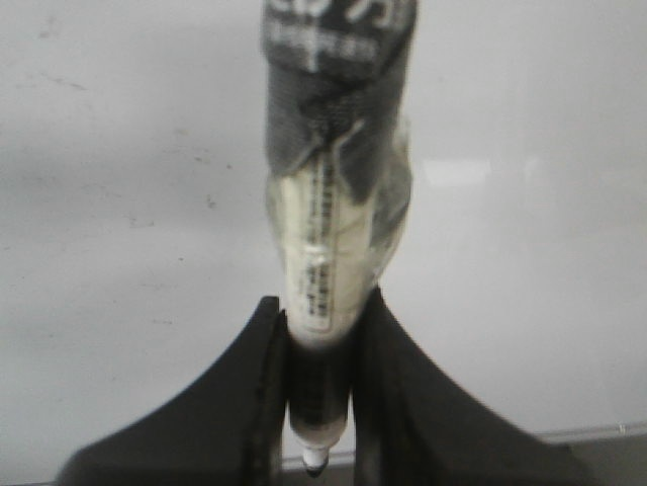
Determine whether point column 19, row 142 is located at a distance greater than 300 millimeters from the camera. Return JSON.

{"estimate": false}

What's the z-distance of point column 155, row 114 from the camera in millimetres? Return JSON.

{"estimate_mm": 141}

Give the depth of point column 618, row 143 relative to the camera. Report lengths in millimetres. Return JSON.

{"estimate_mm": 162}

Depth reading at point column 52, row 360 in millimetres? Return JSON.

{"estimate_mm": 221}

Point column 368, row 24: less than 170 millimeters from camera? Return JSON.

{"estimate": true}

Guess how far point column 426, row 311 is from the lens. Report lengths in millimetres. Return JSON.

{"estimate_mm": 219}

Let me know the depth of point column 397, row 255. Report lengths in millimetres. Return JSON.

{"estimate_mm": 191}

